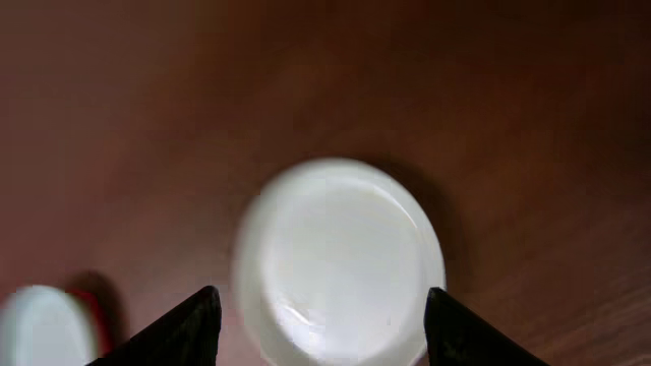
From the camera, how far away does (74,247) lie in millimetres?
438

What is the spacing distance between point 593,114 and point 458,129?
0.295ft

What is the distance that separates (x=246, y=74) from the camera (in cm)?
36.6

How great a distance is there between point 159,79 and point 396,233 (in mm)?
356

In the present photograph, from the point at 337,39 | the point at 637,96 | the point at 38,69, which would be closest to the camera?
the point at 637,96

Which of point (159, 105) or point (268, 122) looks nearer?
point (268, 122)

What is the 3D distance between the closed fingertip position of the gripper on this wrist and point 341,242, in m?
0.193

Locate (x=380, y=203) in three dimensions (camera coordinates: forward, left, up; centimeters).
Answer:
(27.5, -4.9, -1.8)

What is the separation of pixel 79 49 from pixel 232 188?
0.371 meters

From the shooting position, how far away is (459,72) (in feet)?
0.902

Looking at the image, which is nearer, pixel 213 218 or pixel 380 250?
pixel 380 250

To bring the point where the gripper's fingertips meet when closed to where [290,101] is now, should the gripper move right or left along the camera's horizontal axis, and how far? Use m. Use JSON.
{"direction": "left", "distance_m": 0.033}

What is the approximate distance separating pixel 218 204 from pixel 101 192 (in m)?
0.198

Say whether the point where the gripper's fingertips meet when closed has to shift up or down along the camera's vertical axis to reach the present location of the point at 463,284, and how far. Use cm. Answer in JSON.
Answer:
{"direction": "down", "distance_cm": 4.3}

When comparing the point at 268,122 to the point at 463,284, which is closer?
the point at 463,284

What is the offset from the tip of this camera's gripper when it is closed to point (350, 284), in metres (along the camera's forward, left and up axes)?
(0.182, -0.024, -0.051)

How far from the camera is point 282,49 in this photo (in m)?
0.352

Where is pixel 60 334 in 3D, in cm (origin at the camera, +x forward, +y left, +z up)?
(41.3, 33.1, -19.4)

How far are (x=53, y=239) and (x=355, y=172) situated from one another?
0.452 meters

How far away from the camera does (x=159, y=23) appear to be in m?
0.438

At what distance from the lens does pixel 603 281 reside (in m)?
0.216

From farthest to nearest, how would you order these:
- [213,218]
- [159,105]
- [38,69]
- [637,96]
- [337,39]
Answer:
[38,69]
[159,105]
[213,218]
[337,39]
[637,96]

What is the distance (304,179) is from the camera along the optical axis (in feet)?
1.005

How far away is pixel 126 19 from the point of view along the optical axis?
46.4 centimetres

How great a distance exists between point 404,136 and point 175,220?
267 mm

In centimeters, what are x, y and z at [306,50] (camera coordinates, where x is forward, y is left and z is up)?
(33.9, 1.6, 13.6)

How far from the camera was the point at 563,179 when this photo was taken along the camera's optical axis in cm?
23.4
